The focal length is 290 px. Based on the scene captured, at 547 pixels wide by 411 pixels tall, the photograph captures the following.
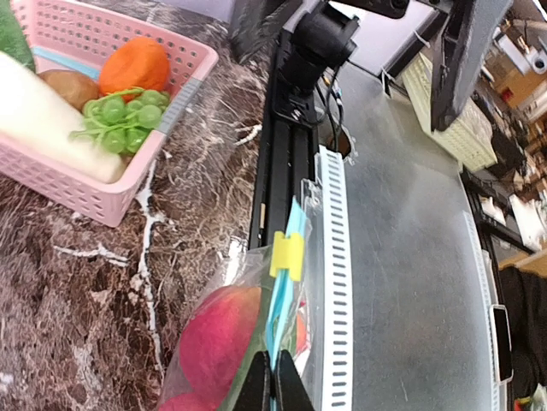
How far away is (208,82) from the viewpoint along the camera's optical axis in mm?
380

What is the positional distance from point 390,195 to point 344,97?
0.211 metres

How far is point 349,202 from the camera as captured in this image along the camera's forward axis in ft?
1.238

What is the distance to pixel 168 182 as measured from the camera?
28.5 cm

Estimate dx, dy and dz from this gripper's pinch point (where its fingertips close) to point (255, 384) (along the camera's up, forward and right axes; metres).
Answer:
(0.006, -0.023, -0.005)

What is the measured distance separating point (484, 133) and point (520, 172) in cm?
358.0

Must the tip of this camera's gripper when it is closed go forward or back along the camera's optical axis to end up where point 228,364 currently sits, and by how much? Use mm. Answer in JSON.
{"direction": "forward", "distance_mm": 23}

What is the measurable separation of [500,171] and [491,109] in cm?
79.6

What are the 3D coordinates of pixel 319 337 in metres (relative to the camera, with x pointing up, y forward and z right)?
(-0.131, 0.271, 0.053)

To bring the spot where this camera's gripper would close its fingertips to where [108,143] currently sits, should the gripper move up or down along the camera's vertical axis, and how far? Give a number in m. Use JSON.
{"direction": "up", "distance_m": 0.102}

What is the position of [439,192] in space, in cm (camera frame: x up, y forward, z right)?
(2.8, 50.5, 34.0)

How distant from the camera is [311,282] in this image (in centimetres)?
29.7

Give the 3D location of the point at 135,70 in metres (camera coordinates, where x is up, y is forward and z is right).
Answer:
(0.135, 0.251, -0.130)

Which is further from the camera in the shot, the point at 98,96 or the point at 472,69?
the point at 98,96

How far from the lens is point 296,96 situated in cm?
42.9

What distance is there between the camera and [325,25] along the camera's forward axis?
331 mm

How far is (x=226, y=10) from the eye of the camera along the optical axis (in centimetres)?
52.3

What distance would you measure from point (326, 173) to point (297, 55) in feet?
0.592

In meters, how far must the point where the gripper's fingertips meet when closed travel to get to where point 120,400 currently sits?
0.174

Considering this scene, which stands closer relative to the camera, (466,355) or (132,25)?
(132,25)

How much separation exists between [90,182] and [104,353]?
0.442 feet

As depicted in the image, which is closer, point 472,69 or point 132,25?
point 472,69

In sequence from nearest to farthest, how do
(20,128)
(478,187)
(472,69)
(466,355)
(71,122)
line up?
(472,69) < (20,128) < (71,122) < (466,355) < (478,187)

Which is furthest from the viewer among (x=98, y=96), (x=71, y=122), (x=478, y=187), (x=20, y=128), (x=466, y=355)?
(x=478, y=187)

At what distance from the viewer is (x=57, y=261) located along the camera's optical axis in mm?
204

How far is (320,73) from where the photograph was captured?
0.404 metres

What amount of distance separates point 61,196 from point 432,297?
1.520 ft
